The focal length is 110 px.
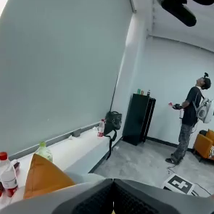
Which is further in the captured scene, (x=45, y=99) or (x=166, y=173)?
(x=166, y=173)

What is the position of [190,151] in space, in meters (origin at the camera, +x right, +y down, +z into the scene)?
(2.139, 1.065, 2.212)

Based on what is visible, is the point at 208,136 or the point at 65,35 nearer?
the point at 65,35

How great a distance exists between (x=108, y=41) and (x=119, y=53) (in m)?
0.46

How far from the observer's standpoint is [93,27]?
891 millimetres

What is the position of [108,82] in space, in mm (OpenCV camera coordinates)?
(19, -334, 1526)

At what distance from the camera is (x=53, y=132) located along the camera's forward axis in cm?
72.1

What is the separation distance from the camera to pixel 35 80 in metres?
0.54

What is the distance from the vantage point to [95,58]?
1060 mm

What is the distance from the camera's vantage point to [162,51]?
247.8cm

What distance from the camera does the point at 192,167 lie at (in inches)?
58.17

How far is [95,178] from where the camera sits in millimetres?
602

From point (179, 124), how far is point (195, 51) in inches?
74.62

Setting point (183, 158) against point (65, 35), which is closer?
point (65, 35)

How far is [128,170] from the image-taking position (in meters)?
1.20

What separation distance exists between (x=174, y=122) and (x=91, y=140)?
7.344 ft

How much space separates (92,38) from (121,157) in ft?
4.99

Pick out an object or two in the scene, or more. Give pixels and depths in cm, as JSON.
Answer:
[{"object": "big orange cushion", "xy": [46, 177], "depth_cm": 23.8}]
